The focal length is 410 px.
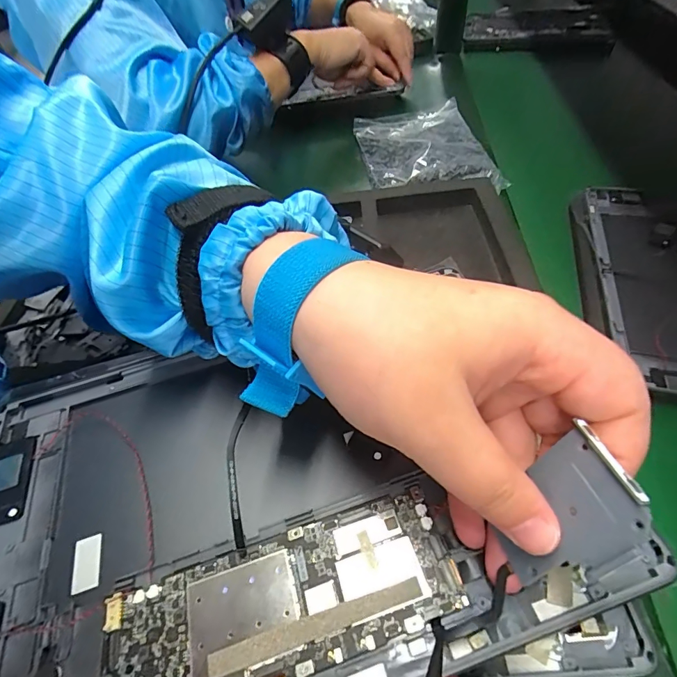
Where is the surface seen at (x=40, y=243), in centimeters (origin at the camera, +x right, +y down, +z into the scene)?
(-14.6, -4.6, 20.6)

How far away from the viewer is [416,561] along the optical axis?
15.0 cm

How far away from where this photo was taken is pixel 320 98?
0.624 m

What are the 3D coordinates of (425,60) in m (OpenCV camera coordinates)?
(0.148, -0.473, 0.699)

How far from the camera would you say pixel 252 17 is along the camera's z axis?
0.456 m

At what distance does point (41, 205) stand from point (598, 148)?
0.888 meters

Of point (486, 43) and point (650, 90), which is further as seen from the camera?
point (486, 43)

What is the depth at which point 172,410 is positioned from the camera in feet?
0.715

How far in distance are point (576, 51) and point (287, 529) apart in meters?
0.800

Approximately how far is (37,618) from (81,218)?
0.171 metres

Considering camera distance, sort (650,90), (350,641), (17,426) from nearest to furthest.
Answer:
(350,641), (17,426), (650,90)

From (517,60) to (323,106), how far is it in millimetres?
366

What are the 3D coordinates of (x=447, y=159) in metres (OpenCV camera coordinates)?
(0.127, -0.207, 0.476)

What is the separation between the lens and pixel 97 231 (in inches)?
6.85

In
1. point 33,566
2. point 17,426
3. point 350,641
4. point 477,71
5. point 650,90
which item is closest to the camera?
point 350,641

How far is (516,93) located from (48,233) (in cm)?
76.3

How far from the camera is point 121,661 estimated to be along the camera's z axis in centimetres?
14.4

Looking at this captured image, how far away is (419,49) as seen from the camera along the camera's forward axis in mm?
723

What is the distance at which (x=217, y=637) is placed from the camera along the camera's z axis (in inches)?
5.63

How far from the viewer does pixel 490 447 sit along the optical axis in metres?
0.114

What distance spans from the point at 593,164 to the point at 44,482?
37.32 inches

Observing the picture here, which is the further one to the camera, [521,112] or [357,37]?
[521,112]
